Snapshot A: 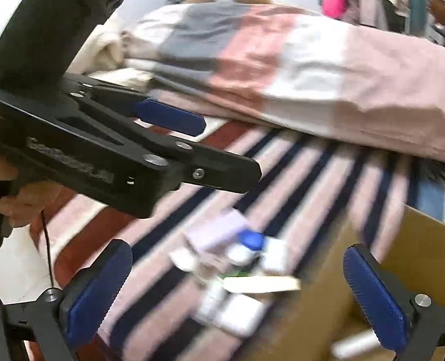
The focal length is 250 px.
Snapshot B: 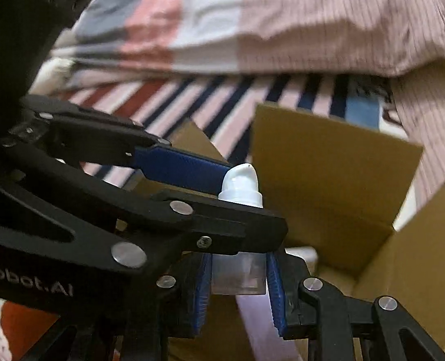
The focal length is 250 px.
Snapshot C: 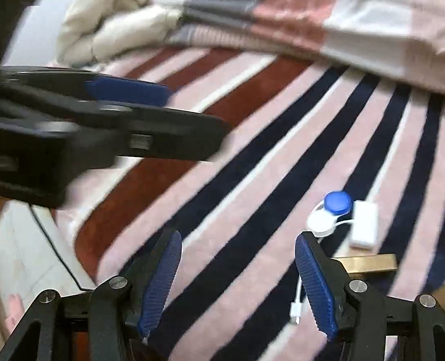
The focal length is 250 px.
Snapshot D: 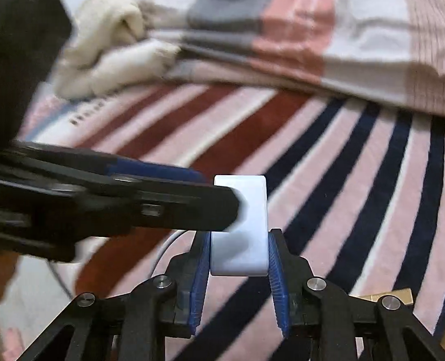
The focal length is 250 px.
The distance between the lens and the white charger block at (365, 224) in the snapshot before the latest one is 23.2 cm.
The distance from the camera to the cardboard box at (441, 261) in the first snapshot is 15.4 cm.
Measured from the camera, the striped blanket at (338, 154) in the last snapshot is 34.0 cm away.
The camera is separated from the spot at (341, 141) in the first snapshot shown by 54.5 cm.
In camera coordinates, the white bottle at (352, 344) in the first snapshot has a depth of 20.9 cm.
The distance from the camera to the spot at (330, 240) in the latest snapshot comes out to 25.2 cm.
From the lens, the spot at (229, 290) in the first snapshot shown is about 29.9 cm away.
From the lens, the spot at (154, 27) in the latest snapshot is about 60.5 cm away.
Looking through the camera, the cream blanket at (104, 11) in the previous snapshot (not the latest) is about 54.4 cm away.
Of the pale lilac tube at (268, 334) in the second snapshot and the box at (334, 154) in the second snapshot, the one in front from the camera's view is the box.
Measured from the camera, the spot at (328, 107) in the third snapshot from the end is 43.5 cm away.
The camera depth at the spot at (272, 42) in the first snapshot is 56.5 cm.
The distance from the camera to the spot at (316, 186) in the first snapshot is 44.1 cm.
